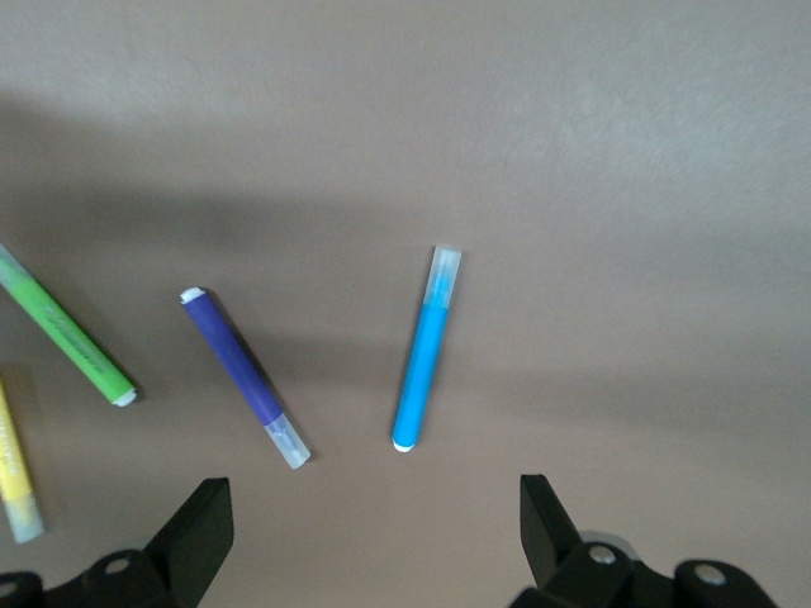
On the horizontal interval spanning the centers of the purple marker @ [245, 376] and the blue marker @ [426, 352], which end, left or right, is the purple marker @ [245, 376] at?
left
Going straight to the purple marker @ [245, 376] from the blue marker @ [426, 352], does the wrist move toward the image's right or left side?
left
